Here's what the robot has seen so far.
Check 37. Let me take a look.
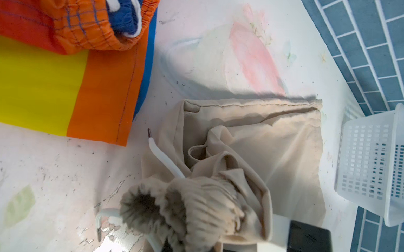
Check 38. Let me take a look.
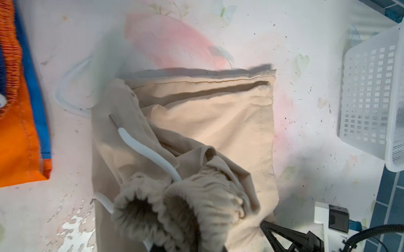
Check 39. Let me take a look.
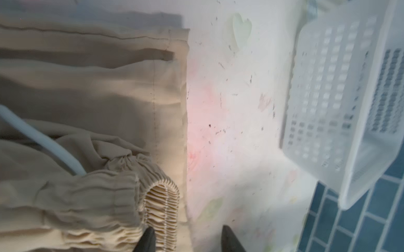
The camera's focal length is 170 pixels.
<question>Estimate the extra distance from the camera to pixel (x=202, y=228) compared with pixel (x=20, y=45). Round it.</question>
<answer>About 0.15 meters.</answer>
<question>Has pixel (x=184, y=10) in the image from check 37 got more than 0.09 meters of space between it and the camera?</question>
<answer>Yes.</answer>
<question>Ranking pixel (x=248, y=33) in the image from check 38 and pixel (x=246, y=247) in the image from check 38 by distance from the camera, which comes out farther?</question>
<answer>Pixel (x=246, y=247) in the image from check 38.</answer>
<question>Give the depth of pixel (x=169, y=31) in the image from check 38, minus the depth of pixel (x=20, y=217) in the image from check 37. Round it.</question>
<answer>0.14 meters.</answer>
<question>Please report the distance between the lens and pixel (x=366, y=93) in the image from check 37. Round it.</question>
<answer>About 0.63 meters.</answer>
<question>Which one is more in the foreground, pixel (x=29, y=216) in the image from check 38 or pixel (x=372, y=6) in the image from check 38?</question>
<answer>Pixel (x=29, y=216) in the image from check 38.</answer>
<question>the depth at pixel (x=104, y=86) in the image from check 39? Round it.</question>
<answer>About 0.13 meters.</answer>
